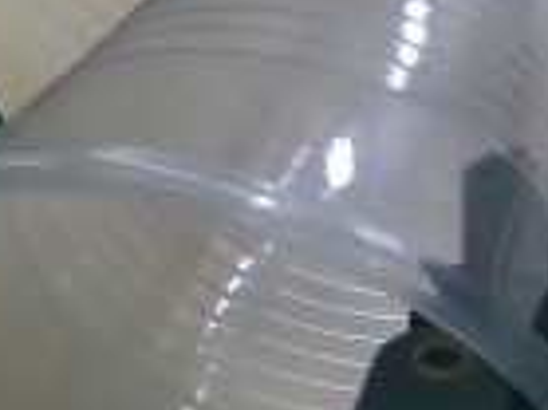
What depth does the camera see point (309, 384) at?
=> It's roughly 6.4 in from the lens.
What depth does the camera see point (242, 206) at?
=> It's roughly 2.8 in from the lens.
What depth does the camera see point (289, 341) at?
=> It's roughly 6.6 in from the lens.
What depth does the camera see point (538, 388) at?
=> It's roughly 2.8 in from the lens.
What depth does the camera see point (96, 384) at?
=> It's roughly 5.5 in from the lens.
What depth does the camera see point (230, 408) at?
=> It's roughly 6.2 in from the lens.
